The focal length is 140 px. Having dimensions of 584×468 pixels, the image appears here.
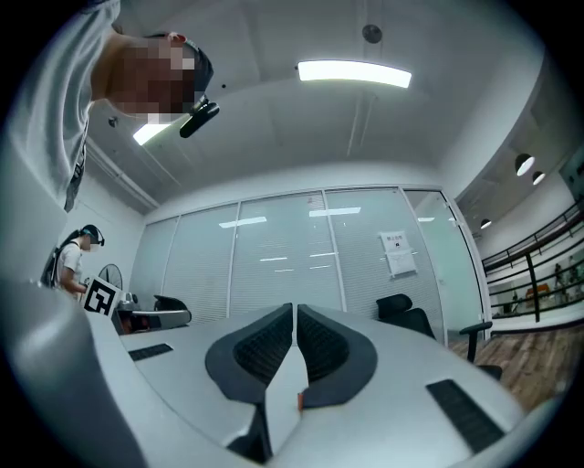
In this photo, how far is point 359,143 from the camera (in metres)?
2.169

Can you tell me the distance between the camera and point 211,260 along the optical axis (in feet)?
5.026

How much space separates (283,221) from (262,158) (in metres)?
1.433

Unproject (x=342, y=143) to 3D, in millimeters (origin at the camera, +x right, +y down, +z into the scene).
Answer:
(916, -1690, 2257)

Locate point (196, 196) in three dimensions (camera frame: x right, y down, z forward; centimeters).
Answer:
(-170.9, -66.3, 209.3)

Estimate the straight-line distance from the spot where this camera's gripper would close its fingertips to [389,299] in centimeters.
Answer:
141.1

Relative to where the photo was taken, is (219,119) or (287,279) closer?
(287,279)

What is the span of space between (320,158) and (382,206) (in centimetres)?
125.3

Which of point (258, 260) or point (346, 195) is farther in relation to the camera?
point (346, 195)

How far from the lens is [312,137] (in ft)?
7.409

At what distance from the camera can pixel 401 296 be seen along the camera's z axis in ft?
3.423

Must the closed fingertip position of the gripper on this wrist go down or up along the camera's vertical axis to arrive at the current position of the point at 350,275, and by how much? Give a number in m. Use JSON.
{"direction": "down", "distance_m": 0.365}

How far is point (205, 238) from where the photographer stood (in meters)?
1.686

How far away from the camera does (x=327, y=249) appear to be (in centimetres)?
143.9

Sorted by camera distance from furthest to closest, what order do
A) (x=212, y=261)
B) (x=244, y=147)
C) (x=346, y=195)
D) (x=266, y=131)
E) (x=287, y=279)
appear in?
1. (x=244, y=147)
2. (x=266, y=131)
3. (x=346, y=195)
4. (x=212, y=261)
5. (x=287, y=279)

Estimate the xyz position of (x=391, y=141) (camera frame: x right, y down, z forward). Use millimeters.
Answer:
(2057, -1944, 2219)

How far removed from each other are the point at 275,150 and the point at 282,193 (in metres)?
1.150

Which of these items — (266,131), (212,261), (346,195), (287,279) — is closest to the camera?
(287,279)

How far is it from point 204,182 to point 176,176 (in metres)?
1.202

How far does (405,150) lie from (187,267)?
4310mm

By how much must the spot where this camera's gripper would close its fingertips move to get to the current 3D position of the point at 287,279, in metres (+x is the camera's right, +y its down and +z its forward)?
(-0.054, 0.403, 1.239)

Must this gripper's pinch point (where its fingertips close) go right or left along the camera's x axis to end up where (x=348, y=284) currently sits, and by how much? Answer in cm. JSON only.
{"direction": "right", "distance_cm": 53.6}

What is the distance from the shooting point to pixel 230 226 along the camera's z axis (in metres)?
1.719

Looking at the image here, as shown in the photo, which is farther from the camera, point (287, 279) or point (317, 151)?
point (317, 151)

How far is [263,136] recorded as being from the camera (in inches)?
86.11

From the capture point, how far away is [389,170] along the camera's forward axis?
6.227 feet

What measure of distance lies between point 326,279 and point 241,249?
99.6 centimetres
